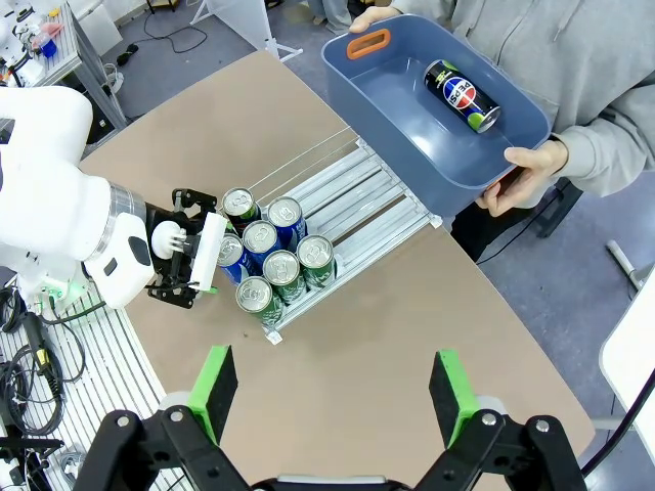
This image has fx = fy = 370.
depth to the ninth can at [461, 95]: 48.1 centimetres
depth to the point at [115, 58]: 219.2 centimetres
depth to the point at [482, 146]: 50.2 centimetres
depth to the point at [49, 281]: 73.3 centimetres
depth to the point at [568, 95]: 42.4 centimetres
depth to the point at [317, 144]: 75.0 centimetres
